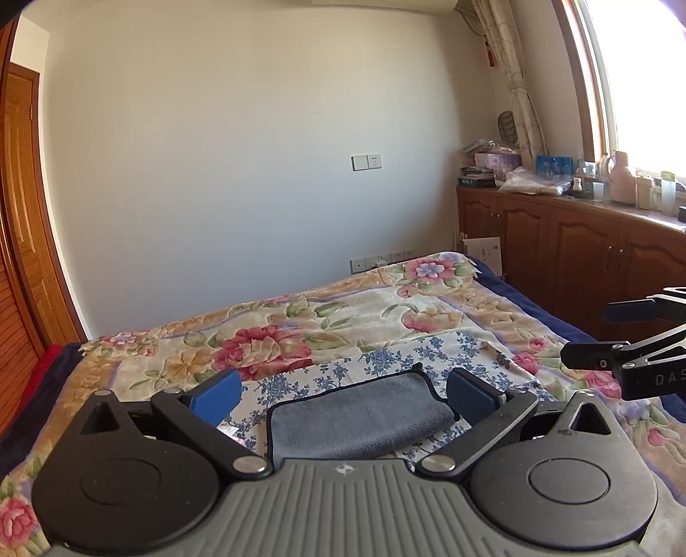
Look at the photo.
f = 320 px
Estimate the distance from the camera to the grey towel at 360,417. About 0.49 m.
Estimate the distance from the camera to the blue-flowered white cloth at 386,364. About 0.64 m.
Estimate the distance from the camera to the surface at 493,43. About 1.27 m.
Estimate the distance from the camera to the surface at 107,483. About 0.04 m.
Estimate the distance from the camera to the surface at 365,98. About 1.54 m.
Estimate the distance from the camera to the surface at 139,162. About 1.32 m.
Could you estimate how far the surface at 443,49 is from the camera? Depth: 1.50 m.
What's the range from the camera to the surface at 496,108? The camera is 1.70 m from the surface at 496,108.
